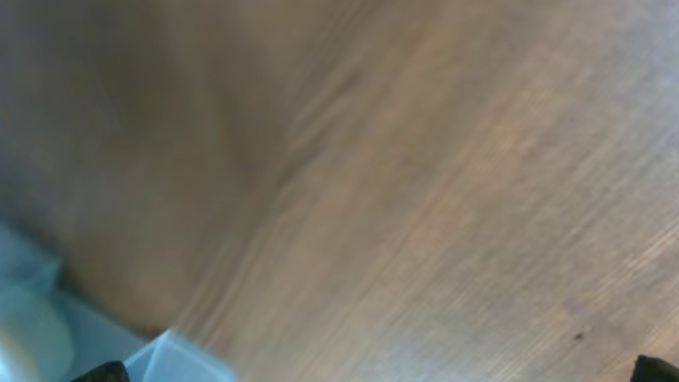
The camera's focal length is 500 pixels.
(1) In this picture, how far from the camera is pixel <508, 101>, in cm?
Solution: 25.7 cm
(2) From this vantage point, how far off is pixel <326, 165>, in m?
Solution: 0.304 m
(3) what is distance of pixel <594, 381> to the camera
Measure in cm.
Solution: 29.3 cm
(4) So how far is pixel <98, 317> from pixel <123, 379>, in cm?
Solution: 35.9 cm
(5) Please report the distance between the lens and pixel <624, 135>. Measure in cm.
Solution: 24.4 cm
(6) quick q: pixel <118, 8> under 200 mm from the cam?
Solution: no
